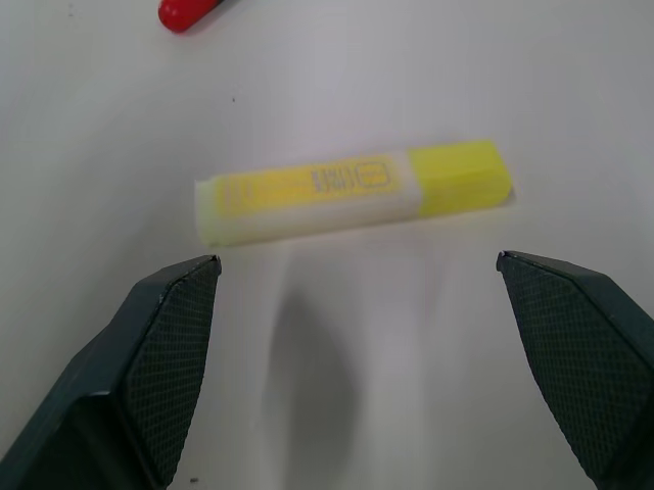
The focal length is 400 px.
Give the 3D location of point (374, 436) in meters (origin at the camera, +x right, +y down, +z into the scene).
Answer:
(0.014, 0.051, 0.108)

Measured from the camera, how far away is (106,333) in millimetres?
62

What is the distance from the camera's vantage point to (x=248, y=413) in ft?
0.360

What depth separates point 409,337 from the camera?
0.121 metres

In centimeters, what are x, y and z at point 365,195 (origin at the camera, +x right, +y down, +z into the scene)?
(1.4, -1.6, 13.1)

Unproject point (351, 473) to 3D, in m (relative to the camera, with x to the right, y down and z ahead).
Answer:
(0.007, 0.059, 0.104)

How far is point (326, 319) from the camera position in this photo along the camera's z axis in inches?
4.87

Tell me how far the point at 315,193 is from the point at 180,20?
0.385 ft

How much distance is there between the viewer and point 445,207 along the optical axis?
0.138 meters

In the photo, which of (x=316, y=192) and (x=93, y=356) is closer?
(x=93, y=356)

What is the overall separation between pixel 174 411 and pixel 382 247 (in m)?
0.086

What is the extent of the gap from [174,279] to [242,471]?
5.9cm

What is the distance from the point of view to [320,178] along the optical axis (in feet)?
0.438

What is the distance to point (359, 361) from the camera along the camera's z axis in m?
0.118

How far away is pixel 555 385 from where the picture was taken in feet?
0.253

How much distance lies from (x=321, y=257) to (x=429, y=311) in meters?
0.038

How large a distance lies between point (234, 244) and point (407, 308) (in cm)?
5.9

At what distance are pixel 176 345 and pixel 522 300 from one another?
0.241 ft

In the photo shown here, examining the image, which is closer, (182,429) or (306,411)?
(182,429)

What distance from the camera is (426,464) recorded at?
104 millimetres

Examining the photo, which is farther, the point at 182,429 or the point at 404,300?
the point at 404,300
